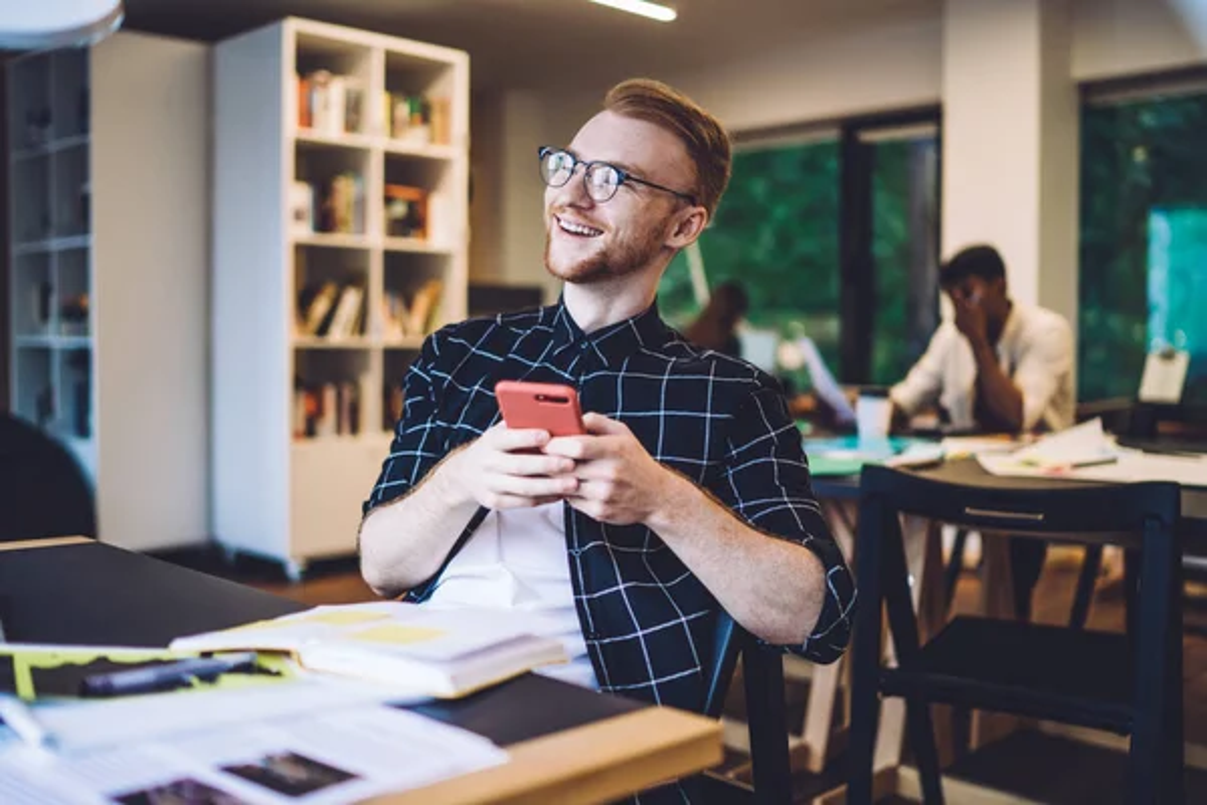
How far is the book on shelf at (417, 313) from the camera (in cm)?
541.0
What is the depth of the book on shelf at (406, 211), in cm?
534.0
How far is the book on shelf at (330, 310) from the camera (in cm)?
512.5
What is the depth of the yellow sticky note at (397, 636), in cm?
94.4
